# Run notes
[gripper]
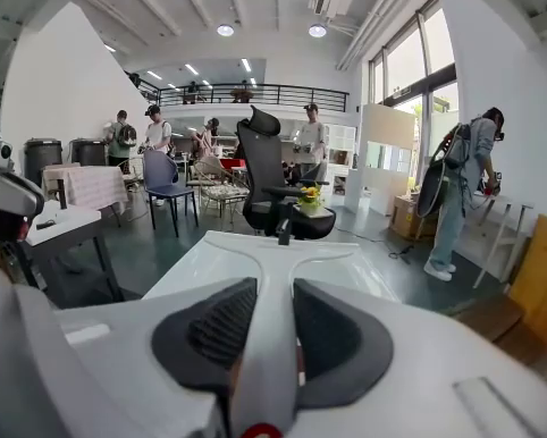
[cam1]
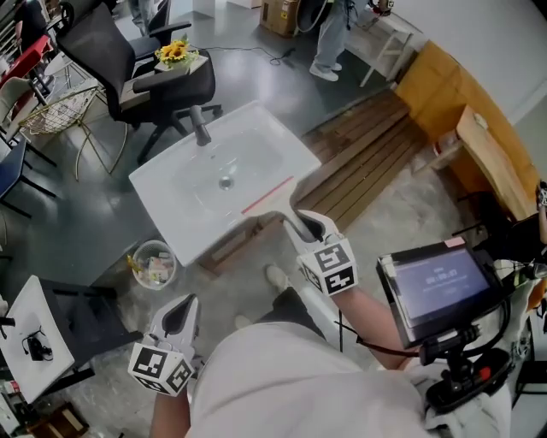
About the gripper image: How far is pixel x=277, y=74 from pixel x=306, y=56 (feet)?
4.3 feet
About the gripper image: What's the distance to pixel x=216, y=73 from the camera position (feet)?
16.1 feet
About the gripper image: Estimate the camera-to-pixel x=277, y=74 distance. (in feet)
15.7 feet
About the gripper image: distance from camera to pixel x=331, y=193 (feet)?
14.1 feet
